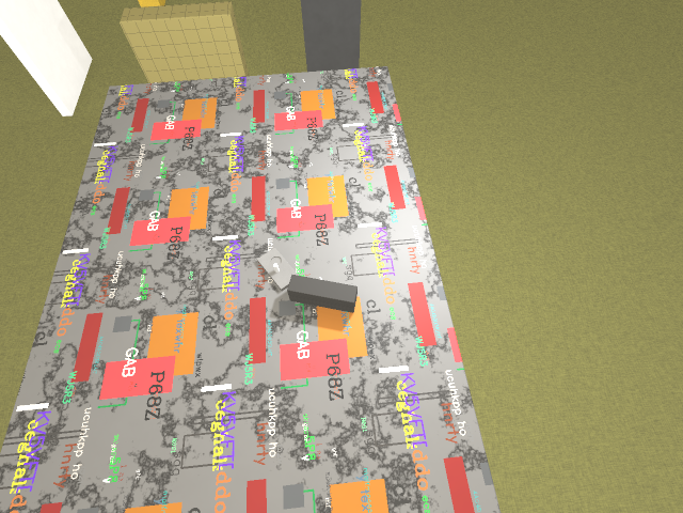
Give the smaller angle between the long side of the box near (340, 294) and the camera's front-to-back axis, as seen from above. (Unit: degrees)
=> 77
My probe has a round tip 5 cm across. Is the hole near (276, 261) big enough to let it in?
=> Nope.
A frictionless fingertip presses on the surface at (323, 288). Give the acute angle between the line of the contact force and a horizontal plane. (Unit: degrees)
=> 90
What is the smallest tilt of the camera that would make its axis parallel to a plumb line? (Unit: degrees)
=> 30
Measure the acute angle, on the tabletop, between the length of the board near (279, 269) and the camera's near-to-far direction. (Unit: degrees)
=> 38
